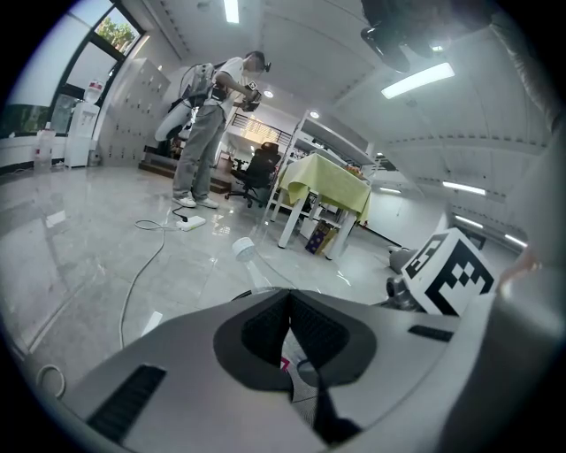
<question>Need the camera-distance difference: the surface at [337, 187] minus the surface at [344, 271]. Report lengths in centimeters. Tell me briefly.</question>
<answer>Roughly -15.1 cm.</answer>
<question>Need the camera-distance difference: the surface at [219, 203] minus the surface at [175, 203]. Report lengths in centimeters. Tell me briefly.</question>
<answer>Roughly 57.3 cm.</answer>
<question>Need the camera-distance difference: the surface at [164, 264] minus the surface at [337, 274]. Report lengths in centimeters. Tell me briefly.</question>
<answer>Roughly -55.9 cm.</answer>
